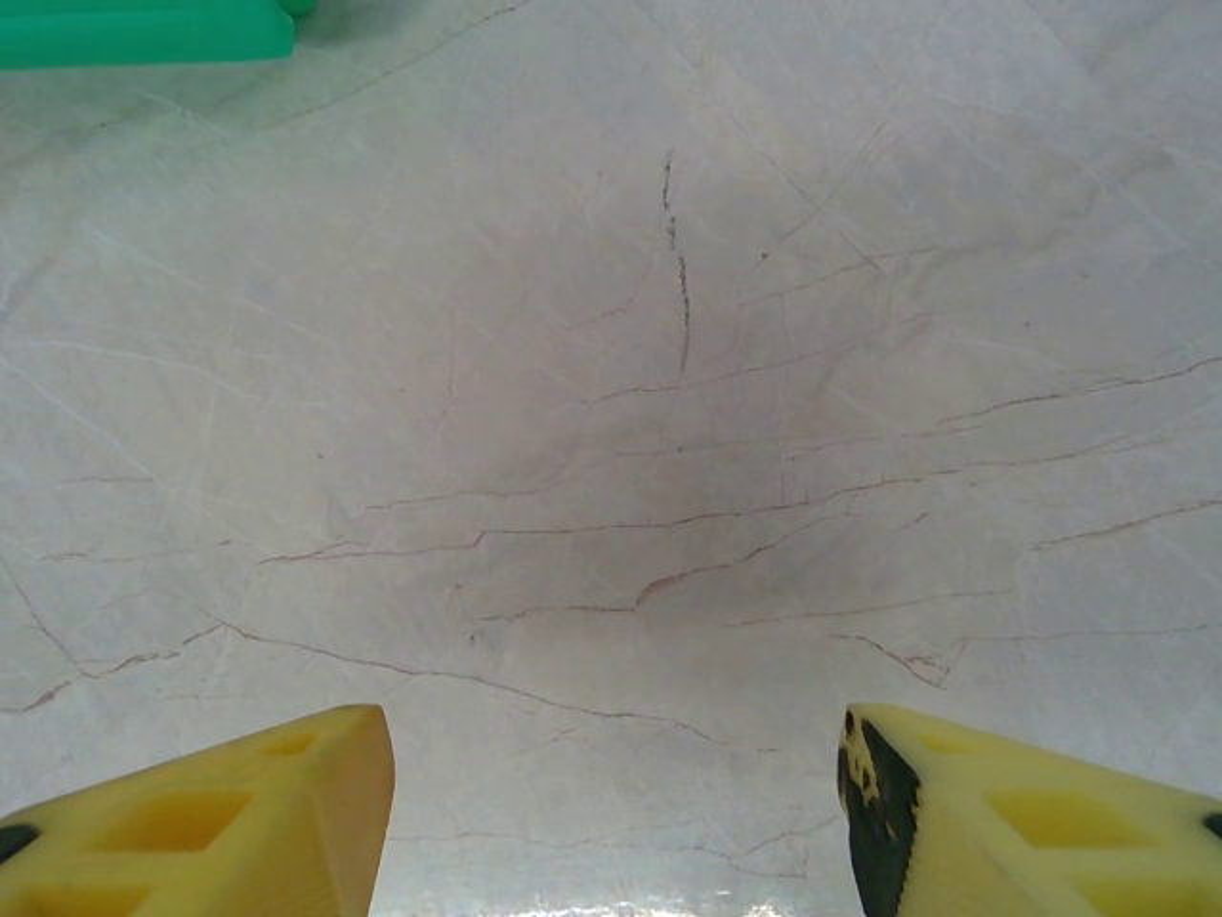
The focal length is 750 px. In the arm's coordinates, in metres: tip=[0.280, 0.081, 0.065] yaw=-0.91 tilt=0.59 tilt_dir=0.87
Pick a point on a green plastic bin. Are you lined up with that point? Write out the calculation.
Green plastic bin: at (44, 33)
Where the gripper would land: (651, 672)
Error right in the image: about -0.109 m
Error up in the image: about 0.121 m
Image right, in the arm's axes = (cos(yaw), sin(yaw)) = (cos(-0.91), sin(-0.91)) = (0.614, -0.790)
Image up, in the arm's axes = (-sin(yaw), cos(yaw)) = (0.790, 0.614)
Move = error right * image right + error up * image up = -0.109 * (0.614, -0.790) + 0.121 * (0.790, 0.614) = (0.029, 0.160) m
Target = tip + move = (0.280, 0.081) + (0.029, 0.160) = (0.309, 0.241) m
Distance to move = sqrt(0.029^2 + 0.160^2) = 0.163 m
Lined up (within 0.02 m)? 0.163 >= 0.02, so no
